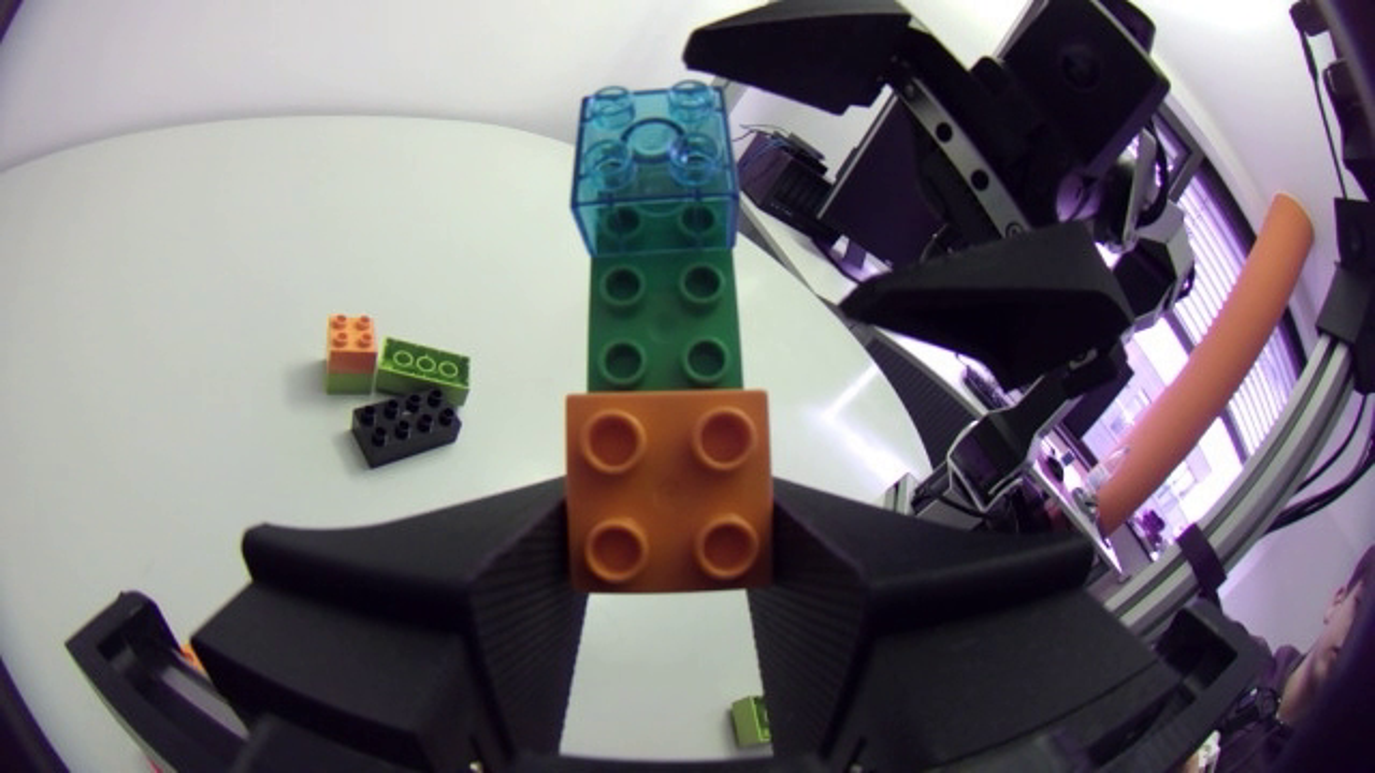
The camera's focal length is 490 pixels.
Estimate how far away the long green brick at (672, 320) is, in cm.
9.6
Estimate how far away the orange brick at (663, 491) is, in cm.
8.6
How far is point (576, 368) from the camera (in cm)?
41.4
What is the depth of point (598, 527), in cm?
7.7
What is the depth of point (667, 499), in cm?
8.1
